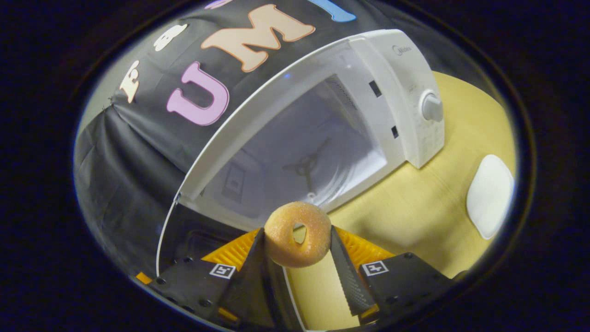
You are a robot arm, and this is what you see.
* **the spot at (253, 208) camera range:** 31 centimetres
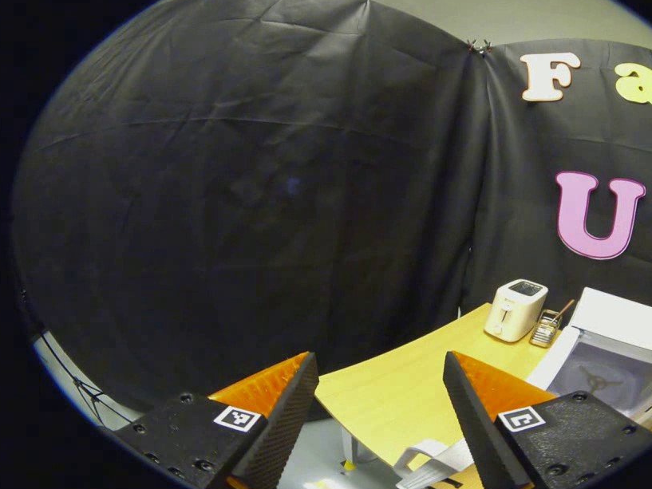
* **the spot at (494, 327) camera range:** 55 centimetres
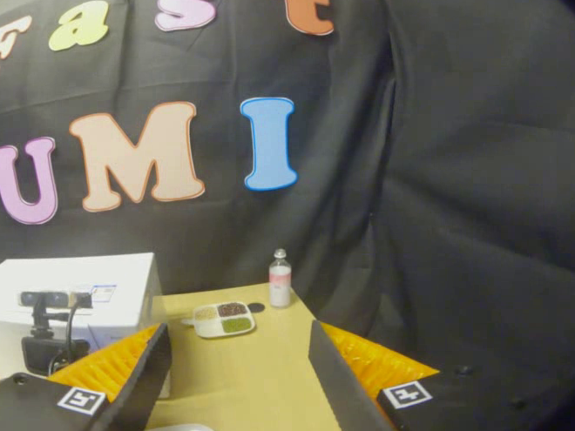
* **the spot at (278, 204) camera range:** 87 centimetres
